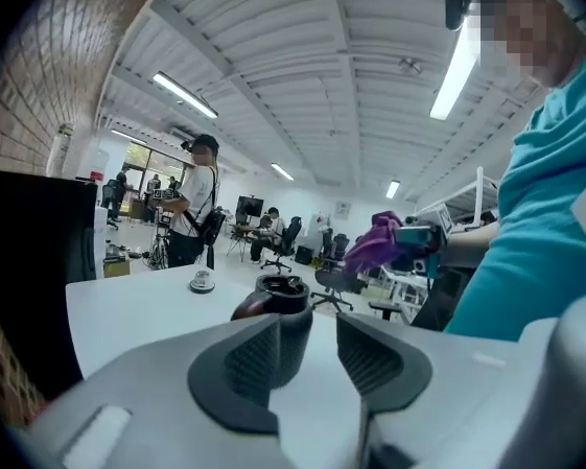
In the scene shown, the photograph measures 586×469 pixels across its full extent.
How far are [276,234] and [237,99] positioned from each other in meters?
2.589

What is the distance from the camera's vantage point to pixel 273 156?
169.99 inches

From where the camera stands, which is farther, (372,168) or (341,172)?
(341,172)

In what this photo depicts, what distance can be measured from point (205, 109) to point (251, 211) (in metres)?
3.767

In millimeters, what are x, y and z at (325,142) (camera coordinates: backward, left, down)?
(-2992, -651, -1945)

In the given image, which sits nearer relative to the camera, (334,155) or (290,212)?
(334,155)

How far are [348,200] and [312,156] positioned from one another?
1772 mm

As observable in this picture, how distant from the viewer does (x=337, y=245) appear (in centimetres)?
439.4

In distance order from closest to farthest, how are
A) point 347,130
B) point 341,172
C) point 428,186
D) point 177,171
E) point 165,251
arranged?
1. point 165,251
2. point 347,130
3. point 428,186
4. point 341,172
5. point 177,171

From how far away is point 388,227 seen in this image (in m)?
0.231

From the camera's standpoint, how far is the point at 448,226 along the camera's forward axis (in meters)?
0.223

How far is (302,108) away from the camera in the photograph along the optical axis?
84.21 inches

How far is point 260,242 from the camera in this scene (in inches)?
133.96

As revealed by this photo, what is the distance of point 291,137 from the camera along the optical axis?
3.144 meters

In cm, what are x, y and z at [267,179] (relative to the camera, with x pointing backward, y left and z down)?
(-545.3, 91.1, -197.8)

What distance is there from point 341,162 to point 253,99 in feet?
8.209

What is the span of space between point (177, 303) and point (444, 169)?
407.3 centimetres

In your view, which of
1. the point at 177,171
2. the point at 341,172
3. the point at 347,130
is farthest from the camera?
the point at 177,171

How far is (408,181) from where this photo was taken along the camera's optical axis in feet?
10.991

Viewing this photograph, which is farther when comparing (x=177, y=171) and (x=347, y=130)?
(x=177, y=171)

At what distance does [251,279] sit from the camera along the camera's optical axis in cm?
268.1

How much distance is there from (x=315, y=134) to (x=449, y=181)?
289.9cm

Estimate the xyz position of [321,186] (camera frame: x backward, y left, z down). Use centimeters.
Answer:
(-488.2, -89.3, -155.7)
